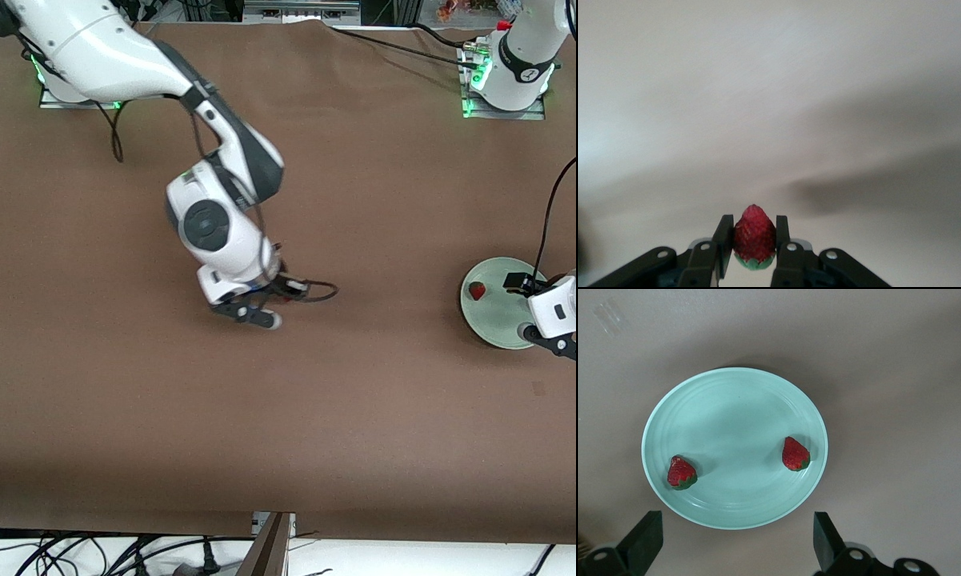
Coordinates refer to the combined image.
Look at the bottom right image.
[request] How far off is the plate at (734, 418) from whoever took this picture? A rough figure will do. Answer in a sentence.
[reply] The plate at (734, 418) is at a depth of 28 centimeters.
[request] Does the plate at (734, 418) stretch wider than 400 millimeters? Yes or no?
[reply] no
